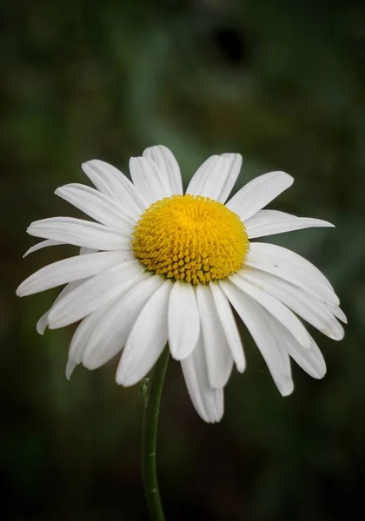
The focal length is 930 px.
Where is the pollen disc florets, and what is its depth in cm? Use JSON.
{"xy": [190, 240], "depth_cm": 13.8}
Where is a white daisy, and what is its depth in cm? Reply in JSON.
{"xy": [183, 276], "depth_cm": 13.5}
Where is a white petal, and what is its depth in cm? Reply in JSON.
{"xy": [70, 271], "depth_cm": 13.3}
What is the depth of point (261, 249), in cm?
14.5
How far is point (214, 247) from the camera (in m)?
0.14
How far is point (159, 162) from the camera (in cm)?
15.8
